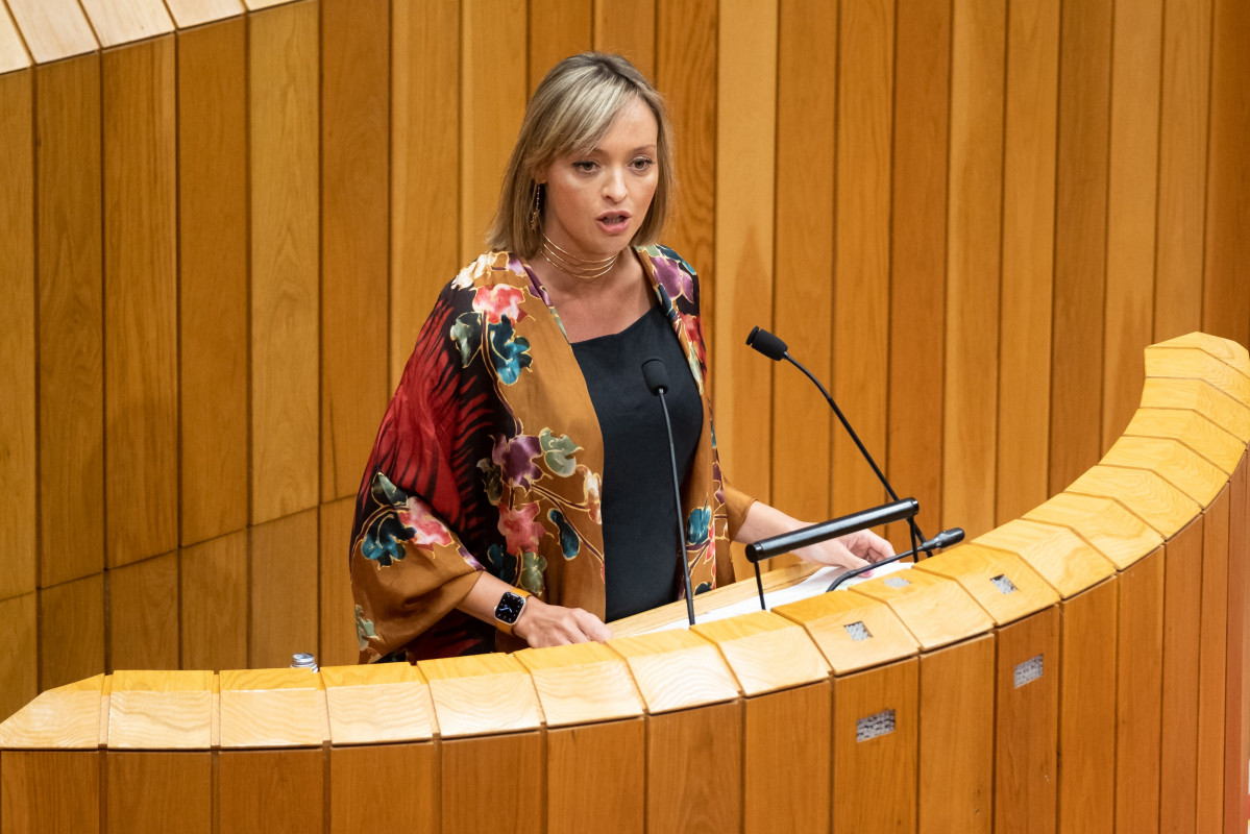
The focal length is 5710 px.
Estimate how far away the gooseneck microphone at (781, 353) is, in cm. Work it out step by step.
Edges: (747, 335), (897, 496)
Real size across the line of sight ≈ 24.5 cm
Size in the image = √((897 − 747)² + (496 − 335)²) = 220 px
Distance from the camera = focal length × real size / size in the image = 5710 × 24.5 / 220 = 635.9 cm
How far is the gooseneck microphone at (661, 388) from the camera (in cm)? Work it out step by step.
Edges: (647, 359), (694, 620)
Real size across the line of sight ≈ 29.3 cm
Size in the image = √((694 − 647)² + (620 − 359)²) = 265 px
Distance from the camera = focal length × real size / size in the image = 5710 × 29.3 / 265 = 631.3 cm
